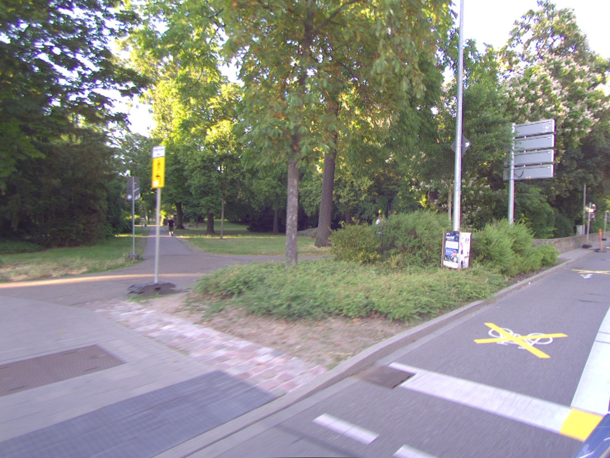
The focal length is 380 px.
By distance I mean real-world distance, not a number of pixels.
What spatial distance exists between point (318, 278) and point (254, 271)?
1.21 m

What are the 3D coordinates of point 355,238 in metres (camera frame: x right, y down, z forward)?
(1.35, 0.24, 10.13)

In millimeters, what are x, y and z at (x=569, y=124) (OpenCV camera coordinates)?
(12245, -4614, 17075)

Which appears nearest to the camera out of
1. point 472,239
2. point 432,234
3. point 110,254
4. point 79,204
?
point 472,239

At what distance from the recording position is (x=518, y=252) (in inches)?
448

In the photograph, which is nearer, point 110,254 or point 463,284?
point 463,284

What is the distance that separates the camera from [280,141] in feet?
27.7

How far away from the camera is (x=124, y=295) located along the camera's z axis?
25.3 ft

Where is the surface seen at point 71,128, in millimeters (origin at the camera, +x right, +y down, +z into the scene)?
(-10808, -4462, 17811)

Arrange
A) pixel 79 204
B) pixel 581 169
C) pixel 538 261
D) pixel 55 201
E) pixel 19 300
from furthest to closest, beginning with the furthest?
pixel 581 169 → pixel 79 204 → pixel 55 201 → pixel 538 261 → pixel 19 300

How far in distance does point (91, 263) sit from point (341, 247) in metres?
8.22

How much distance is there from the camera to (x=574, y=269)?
1287 cm

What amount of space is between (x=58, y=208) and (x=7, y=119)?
7833mm

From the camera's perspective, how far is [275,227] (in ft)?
157

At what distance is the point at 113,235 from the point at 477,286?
25.3 meters

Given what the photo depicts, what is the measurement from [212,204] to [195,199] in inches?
93.4

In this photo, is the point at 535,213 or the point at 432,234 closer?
the point at 432,234

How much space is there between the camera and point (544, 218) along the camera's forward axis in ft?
63.3

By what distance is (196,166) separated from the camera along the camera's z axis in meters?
28.3

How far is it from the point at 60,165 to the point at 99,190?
12.5ft

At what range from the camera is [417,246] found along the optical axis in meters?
10.2

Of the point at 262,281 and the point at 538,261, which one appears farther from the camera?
the point at 538,261

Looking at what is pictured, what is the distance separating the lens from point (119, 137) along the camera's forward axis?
62.9 meters
